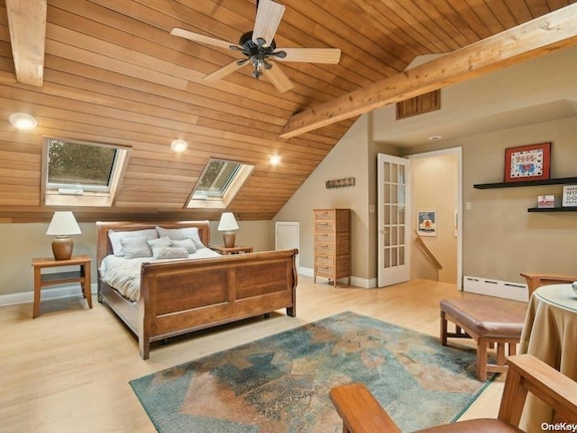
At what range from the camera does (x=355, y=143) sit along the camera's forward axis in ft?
16.6

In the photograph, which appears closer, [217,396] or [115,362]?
[217,396]

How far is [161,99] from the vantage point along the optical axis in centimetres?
338

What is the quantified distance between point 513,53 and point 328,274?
11.9 ft

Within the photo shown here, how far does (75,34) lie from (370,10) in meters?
2.66

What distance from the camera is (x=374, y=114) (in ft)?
16.2

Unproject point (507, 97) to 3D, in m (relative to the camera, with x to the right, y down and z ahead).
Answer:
(2.54, -1.38, 3.59)

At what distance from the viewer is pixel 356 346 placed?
2761mm

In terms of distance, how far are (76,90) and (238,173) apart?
2.73 meters

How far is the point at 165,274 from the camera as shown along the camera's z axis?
2671 millimetres

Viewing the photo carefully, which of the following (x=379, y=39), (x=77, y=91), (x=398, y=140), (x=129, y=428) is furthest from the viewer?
(x=398, y=140)

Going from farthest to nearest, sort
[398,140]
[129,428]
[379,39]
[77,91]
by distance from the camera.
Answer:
[398,140]
[379,39]
[77,91]
[129,428]

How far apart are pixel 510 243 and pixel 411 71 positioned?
2.87m

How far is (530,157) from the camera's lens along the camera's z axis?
4093 millimetres

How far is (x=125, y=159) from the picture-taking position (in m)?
3.93

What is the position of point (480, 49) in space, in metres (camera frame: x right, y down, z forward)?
(1.61, -1.40, 2.60)

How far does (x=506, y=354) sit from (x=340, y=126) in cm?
375

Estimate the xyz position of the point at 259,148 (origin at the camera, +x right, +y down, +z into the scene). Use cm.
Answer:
(-45, -106, 477)

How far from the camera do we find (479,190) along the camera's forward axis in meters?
4.58

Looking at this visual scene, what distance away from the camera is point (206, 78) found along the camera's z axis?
263 cm

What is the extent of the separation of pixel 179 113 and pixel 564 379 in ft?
12.6

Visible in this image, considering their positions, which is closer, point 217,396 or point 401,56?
point 217,396

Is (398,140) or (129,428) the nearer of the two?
(129,428)
